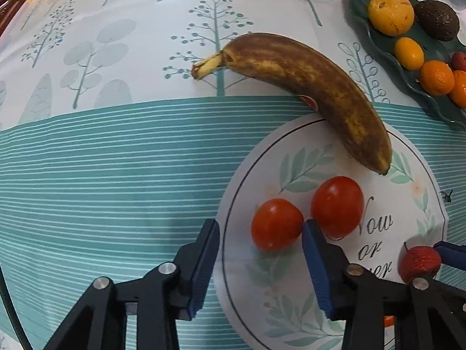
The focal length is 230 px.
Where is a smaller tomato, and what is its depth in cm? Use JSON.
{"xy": [276, 223], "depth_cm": 12.0}
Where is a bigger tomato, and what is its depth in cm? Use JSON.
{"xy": [337, 201], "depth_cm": 12.4}
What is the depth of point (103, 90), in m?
0.149
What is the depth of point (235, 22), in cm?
18.0
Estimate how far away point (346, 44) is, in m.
0.189
